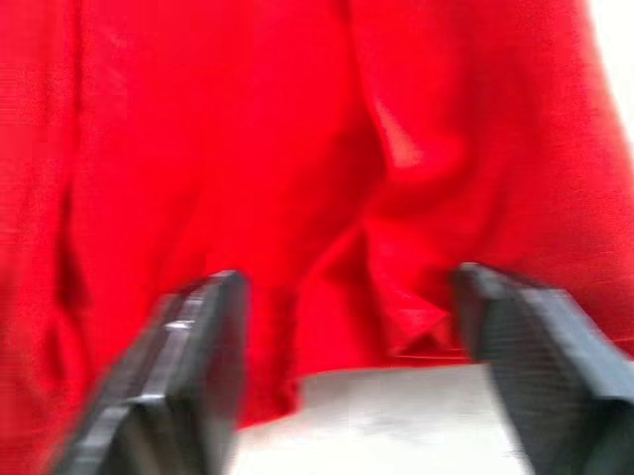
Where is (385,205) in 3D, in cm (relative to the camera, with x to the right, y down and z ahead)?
(1.8, -0.8, 10.1)

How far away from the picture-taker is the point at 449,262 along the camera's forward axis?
0.100 meters

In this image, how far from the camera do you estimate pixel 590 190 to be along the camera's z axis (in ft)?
0.275

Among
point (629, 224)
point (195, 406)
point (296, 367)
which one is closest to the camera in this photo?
point (195, 406)

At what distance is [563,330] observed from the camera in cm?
6.6

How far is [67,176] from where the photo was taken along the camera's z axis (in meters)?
0.110

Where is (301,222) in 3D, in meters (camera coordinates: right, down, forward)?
(-0.004, -0.004, 0.109)

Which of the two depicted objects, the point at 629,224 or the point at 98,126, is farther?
the point at 98,126

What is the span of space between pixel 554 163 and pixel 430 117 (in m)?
0.031

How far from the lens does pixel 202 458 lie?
2.52 inches

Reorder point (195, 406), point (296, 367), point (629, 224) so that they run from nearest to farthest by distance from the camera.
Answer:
point (195, 406)
point (629, 224)
point (296, 367)

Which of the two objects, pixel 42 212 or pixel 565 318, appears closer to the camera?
pixel 565 318

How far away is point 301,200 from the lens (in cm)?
10.8

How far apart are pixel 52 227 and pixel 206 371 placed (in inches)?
2.93

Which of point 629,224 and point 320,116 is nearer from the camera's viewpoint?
point 629,224

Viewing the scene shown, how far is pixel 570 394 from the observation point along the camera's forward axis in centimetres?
6.2

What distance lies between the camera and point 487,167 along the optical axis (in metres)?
0.097

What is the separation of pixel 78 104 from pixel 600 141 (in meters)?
0.137

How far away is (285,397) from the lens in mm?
107

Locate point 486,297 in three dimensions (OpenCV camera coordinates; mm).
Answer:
(36, 13, 82)

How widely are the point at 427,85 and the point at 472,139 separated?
18 millimetres

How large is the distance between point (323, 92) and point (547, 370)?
0.278 ft

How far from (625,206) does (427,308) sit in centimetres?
4.8
